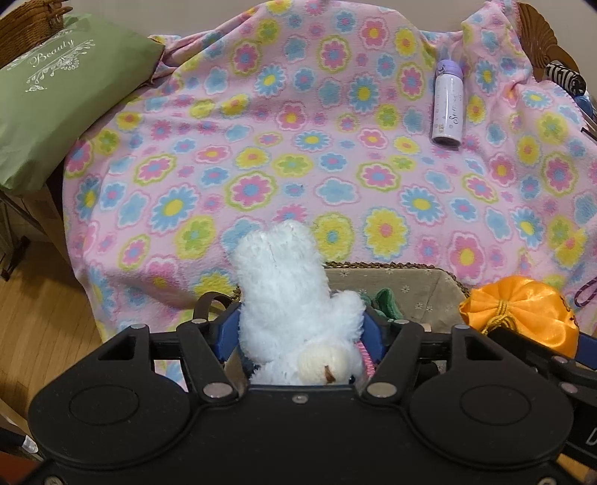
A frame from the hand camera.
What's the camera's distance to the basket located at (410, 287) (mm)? 293
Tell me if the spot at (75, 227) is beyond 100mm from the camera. Yep
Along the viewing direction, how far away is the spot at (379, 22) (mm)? 409
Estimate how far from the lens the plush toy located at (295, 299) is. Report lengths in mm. 127
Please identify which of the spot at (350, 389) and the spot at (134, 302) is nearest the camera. spot at (350, 389)
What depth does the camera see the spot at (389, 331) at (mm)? 105
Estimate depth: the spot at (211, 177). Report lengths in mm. 376
